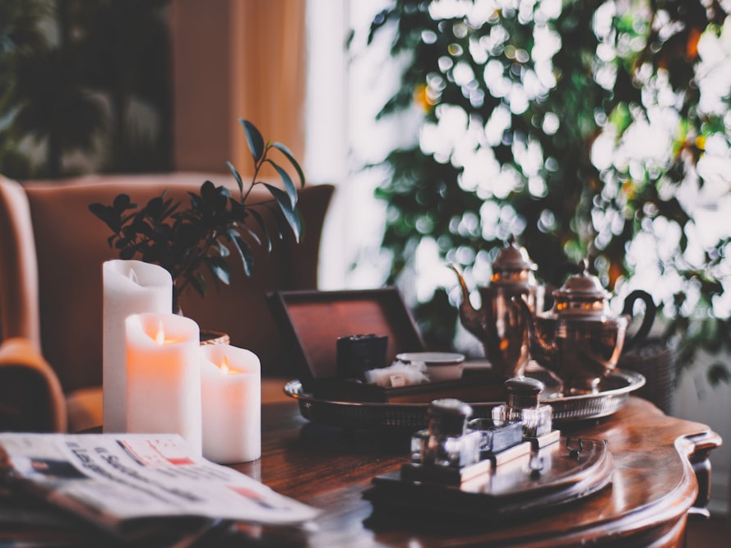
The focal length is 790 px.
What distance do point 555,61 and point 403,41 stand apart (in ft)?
1.41

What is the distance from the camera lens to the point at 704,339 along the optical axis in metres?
2.29

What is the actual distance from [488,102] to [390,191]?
464 millimetres

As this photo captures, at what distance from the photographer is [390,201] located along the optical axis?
241 cm

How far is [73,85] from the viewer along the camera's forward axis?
3180 mm

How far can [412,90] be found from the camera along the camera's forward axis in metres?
2.46

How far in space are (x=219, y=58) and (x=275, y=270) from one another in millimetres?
1380

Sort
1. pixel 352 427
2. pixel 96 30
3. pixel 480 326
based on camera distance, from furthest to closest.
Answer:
1. pixel 96 30
2. pixel 480 326
3. pixel 352 427

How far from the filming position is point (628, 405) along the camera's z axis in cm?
135

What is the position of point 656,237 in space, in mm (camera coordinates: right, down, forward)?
(845, -107, 2302)

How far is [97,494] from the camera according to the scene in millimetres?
660

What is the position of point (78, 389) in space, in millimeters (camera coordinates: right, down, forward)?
(-756, 303, 2087)

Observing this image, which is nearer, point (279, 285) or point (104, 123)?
point (279, 285)

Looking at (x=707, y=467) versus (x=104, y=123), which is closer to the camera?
(x=707, y=467)

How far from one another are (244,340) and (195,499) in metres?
1.46

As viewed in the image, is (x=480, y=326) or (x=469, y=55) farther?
(x=469, y=55)

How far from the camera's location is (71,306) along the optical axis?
2083 millimetres

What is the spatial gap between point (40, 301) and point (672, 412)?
178 centimetres

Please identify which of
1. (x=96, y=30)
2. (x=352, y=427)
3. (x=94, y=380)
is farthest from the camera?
(x=96, y=30)

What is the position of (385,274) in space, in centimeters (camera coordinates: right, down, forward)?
(7, 0, 266)

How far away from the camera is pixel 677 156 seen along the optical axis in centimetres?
223

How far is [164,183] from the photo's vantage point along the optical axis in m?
2.22

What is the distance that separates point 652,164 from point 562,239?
0.53m
